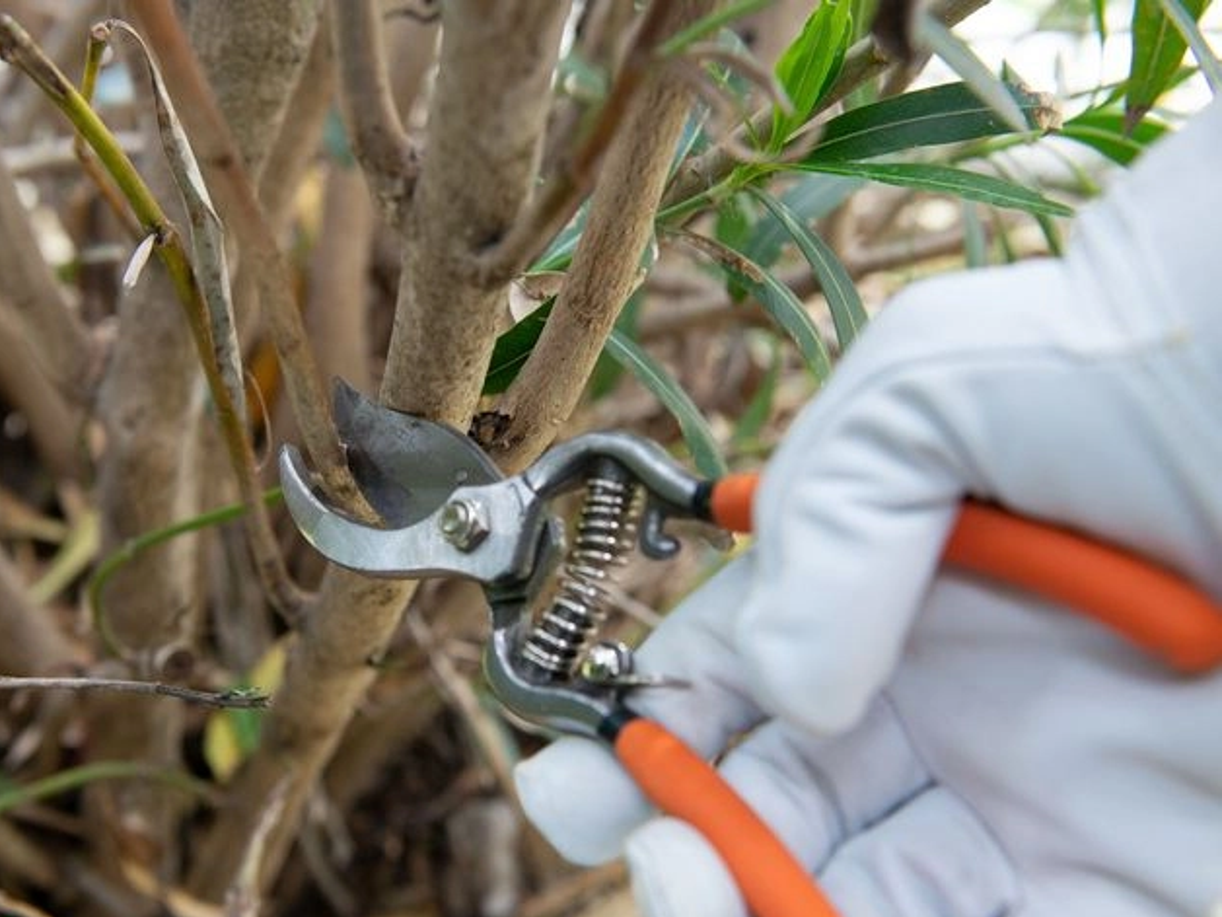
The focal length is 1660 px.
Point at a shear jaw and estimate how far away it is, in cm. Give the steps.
Pixel: (432, 540)
Edges: (290, 514), (539, 544)
Apparent span = √((539 - 290)² + (544 - 514)²) = 251 px
Real span ≈ 5.0 cm
Depth = focal length × real span / apparent span = 1660 × 5.0 / 251 = 33.1 cm
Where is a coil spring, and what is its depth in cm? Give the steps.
Pixel: (586, 573)
Edges: (549, 672), (625, 474)
Apparent span = √((625 - 549)² + (672 - 474)²) = 212 px
Real span ≈ 4.1 cm
Depth = focal length × real span / apparent span = 1660 × 4.1 / 212 = 32.1 cm
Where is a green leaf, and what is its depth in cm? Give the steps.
Pixel: (946, 183)
Edges: (794, 164), (1073, 211)
Apparent span = √((1073 - 794)² + (211 - 164)²) = 283 px
Real span ≈ 6.3 cm
Depth = focal length × real span / apparent span = 1660 × 6.3 / 283 = 37.0 cm
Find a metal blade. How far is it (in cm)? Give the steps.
Pixel: (405, 458)
Edges: (335, 421), (491, 483)
Apparent span = √((491 - 335)² + (483 - 421)²) = 168 px
Real span ≈ 3.5 cm
Depth = focal length × real span / apparent span = 1660 × 3.5 / 168 = 34.6 cm
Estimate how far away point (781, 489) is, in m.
0.286
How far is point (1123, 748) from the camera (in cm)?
29.1
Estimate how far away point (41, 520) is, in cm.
72.5
